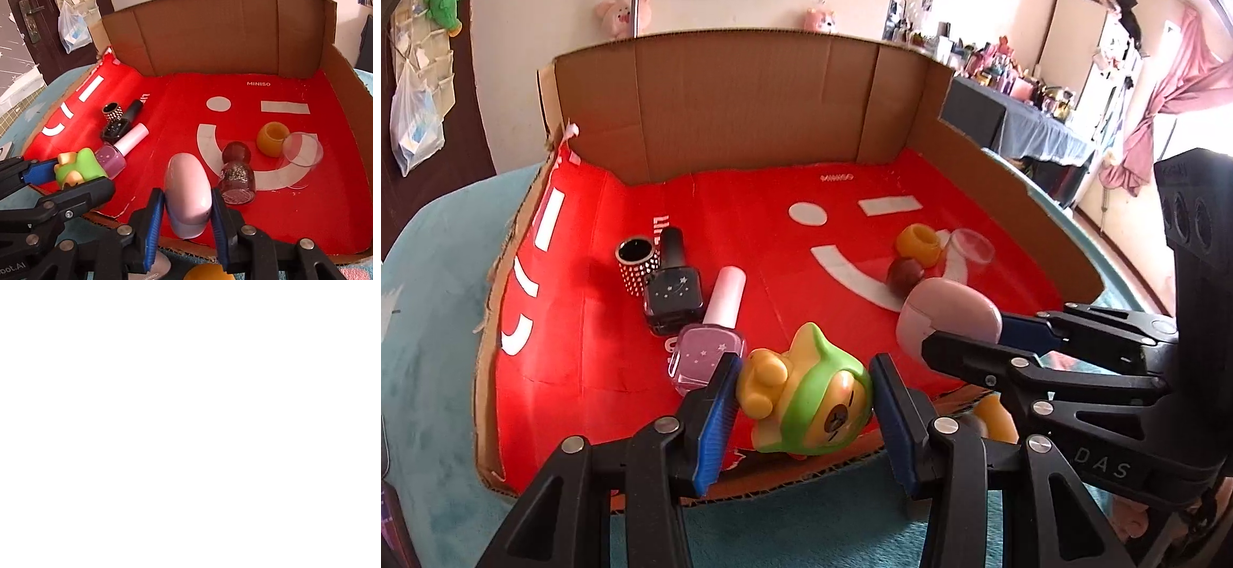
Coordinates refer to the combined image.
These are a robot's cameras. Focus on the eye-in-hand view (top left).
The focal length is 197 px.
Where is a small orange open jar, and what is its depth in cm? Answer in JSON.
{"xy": [272, 139], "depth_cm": 17.2}
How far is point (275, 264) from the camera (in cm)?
5.6
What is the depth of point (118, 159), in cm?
19.9
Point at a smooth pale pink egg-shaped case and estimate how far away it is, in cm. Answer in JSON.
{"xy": [188, 200], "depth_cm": 9.8}
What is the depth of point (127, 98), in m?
0.304
